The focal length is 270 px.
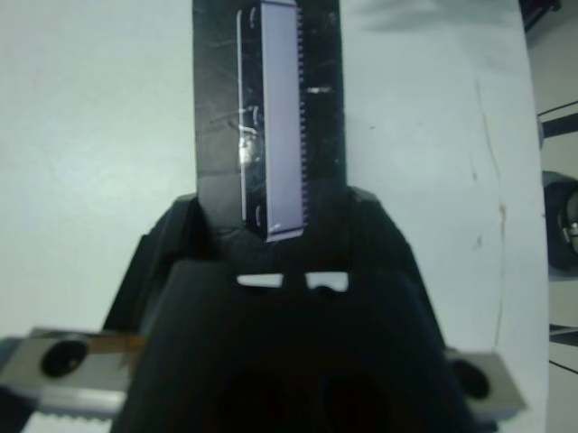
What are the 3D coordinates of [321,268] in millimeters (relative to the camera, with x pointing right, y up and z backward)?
(16, -18, -96)

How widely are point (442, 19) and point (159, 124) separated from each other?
0.769ft

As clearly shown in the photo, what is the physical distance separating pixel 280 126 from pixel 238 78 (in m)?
0.023

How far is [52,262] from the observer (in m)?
0.163

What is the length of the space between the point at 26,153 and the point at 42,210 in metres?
0.039

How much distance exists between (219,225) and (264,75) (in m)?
0.056

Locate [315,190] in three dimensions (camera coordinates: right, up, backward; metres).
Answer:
(0.014, 0.010, -0.096)

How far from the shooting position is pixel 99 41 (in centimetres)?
17.9

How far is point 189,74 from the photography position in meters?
0.186

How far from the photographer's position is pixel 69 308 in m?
0.161

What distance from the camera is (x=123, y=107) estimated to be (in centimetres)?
17.7

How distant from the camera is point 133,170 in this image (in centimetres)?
17.4

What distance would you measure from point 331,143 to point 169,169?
0.123 m

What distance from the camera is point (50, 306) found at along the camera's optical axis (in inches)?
6.31

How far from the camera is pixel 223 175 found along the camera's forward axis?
0.320ft

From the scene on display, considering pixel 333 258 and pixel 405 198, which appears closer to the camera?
pixel 333 258

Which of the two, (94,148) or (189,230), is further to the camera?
(94,148)

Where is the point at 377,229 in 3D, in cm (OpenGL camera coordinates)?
(3.3, -0.4, -8.5)

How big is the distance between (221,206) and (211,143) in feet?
0.076

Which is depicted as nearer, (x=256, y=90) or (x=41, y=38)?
(x=256, y=90)

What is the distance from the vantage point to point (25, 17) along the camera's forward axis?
17.3cm
